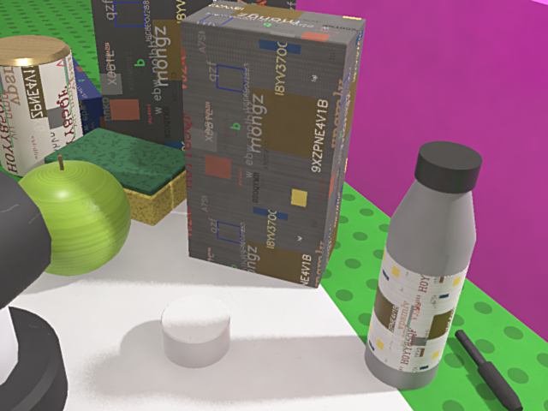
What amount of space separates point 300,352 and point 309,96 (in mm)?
156

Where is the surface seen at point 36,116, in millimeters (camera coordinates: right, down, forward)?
(-198, -75, 476)

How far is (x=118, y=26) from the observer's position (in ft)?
1.588

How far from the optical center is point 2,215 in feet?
0.827

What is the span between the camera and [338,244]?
0.451 m

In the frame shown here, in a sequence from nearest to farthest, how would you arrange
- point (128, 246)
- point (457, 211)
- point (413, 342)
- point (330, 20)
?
point (457, 211) → point (413, 342) → point (330, 20) → point (128, 246)

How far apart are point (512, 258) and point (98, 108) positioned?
460 millimetres

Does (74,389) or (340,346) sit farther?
(340,346)

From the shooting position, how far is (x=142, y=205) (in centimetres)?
44.9

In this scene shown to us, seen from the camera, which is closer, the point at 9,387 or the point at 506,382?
the point at 9,387

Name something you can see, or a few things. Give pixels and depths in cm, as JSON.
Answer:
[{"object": "plug", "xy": [491, 375], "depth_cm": 33.3}, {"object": "can", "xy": [36, 101], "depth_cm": 47.0}, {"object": "sponge", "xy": [134, 169], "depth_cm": 46.4}, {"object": "box", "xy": [267, 134], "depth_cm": 35.3}]

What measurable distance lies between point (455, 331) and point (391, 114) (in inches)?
16.22

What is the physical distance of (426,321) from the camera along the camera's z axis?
11.93 inches

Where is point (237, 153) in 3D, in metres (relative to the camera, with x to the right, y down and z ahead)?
(-0.023, -0.033, 0.367)

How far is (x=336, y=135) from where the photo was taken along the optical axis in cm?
33.9

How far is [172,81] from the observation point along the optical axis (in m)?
0.517

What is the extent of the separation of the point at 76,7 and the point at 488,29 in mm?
744

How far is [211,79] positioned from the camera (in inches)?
13.62
